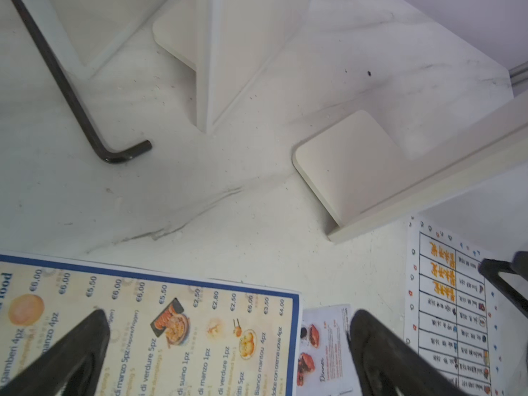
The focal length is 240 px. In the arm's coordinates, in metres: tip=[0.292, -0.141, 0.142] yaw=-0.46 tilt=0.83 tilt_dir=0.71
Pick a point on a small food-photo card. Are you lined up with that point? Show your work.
Small food-photo card: at (324, 347)
Where the gripper would land if it went straight down: (177, 290)
Gap right in the image ≈ 0.153 m
Gap up in the image ≈ -0.058 m
Image right, in the arm's axes = (cos(yaw), sin(yaw)) = (cos(-0.46), sin(-0.46)) = (0.896, -0.444)
Image up, in the arm's axes = (-sin(yaw), cos(yaw)) = (0.444, 0.896)
Move = gap right × image right + gap up × image up = 0.153 × (0.896, -0.444) + (-0.058) × (0.444, 0.896) = (0.111, -0.120) m
Goal = tip + move = (0.292, -0.141) + (0.111, -0.120) = (0.403, -0.261) m
Length of the move = √(0.111² + (-0.120)²) = 0.163 m
Lined up (within 0.02 m)? 0.163 ≥ 0.02, so no
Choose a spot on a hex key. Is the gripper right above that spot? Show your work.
Hex key: at (69, 93)
Where the gripper would land if it went straight down: (177, 290)
Gap right in the image ≈ -0.098 m
Gap up in the image ≈ 0.147 m
Image right, in the arm's axes = (cos(yaw), sin(yaw)) = (cos(-0.46), sin(-0.46)) = (0.896, -0.444)
Image up, in the arm's axes = (-sin(yaw), cos(yaw)) = (0.444, 0.896)
Move = gap right × image right + gap up × image up = -0.098 × (0.896, -0.444) + 0.147 × (0.444, 0.896) = (-0.023, 0.175) m
Goal = tip + move = (0.292, -0.141) + (-0.023, 0.175) = (0.269, 0.034) m
Length of the move = √((-0.023)² + 0.175²) = 0.177 m
Lined up (within 0.02 m)? 0.177 ≥ 0.02, so no
